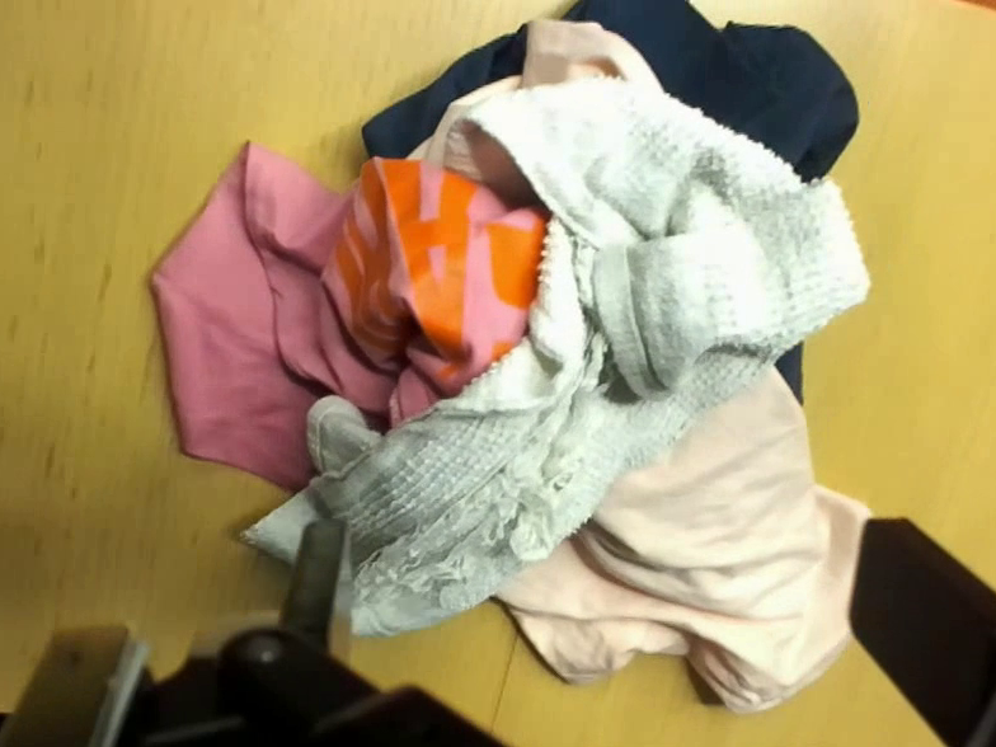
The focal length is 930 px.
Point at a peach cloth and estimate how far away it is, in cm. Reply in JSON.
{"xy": [703, 573], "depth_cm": 47.7}
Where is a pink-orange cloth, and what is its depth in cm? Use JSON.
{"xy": [285, 332], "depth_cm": 43.6}
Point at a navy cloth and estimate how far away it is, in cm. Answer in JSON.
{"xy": [753, 74], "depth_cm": 43.4}
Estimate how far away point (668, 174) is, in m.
0.338
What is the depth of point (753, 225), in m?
0.334
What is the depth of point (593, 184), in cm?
34.3
